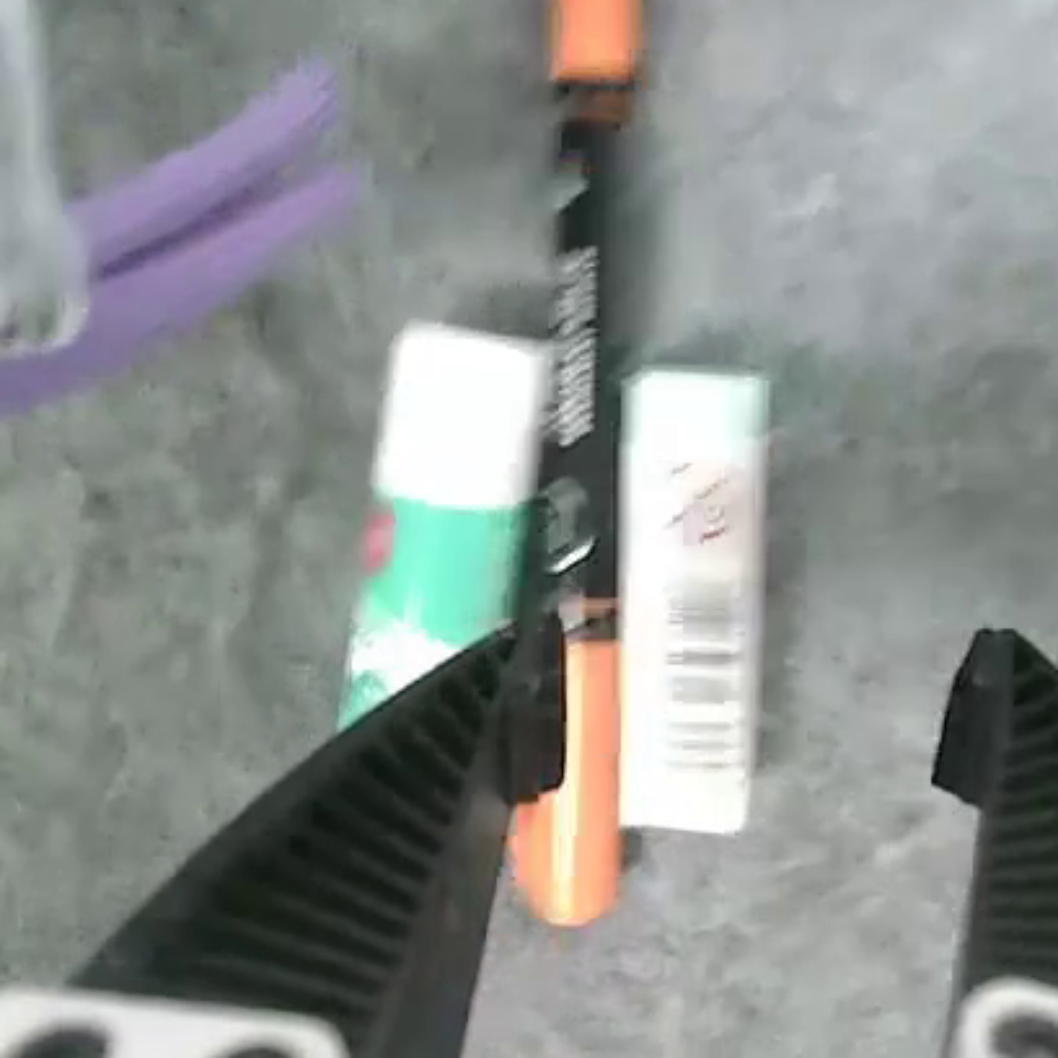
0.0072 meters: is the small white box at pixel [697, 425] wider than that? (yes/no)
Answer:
yes
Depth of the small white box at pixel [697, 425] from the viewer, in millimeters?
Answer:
147 millimeters
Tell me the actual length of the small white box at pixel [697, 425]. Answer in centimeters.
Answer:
5.9 centimeters
